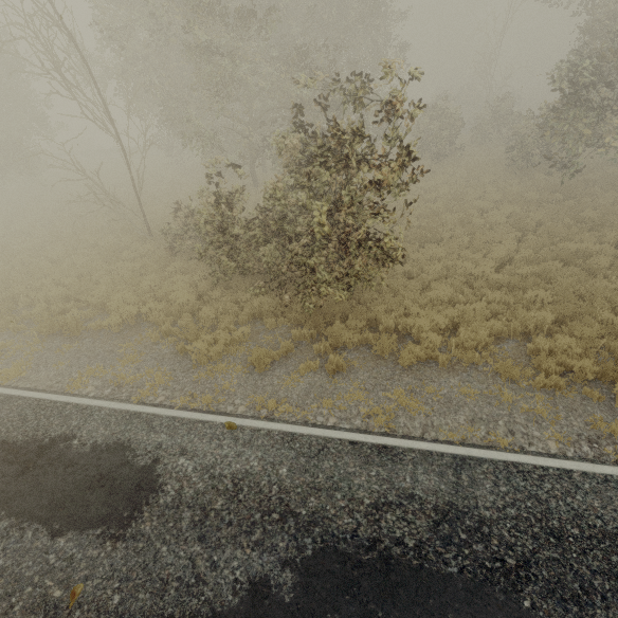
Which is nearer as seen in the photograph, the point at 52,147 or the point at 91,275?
the point at 91,275

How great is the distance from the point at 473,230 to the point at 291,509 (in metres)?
12.3

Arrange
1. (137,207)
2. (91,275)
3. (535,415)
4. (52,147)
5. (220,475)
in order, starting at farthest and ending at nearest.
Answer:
(52,147) > (137,207) > (91,275) > (535,415) > (220,475)

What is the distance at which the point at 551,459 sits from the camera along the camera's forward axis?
579cm

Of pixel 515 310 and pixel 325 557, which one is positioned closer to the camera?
pixel 325 557

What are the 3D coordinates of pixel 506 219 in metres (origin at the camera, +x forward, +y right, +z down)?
(14.39, 8.21, -3.70)

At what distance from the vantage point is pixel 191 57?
48.9ft

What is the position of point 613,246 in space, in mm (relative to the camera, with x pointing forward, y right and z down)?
(11343, 9925, -2035)

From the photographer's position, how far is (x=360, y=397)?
725 centimetres

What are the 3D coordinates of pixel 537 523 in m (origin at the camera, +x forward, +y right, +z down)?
(4.95, 3.32, 3.14)

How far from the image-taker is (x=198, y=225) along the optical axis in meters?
10.5

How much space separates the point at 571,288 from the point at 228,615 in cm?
1084

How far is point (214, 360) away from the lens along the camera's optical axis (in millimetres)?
8690

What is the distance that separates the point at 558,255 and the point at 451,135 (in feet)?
49.4

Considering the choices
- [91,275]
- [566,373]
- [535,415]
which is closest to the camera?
[535,415]

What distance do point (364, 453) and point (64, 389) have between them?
734cm

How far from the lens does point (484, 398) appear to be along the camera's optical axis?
7137mm

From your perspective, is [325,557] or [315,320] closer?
[325,557]

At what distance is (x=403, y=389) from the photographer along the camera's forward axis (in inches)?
284

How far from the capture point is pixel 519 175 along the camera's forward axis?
1842 cm

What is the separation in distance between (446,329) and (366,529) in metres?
5.67

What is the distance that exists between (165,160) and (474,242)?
30.1 meters
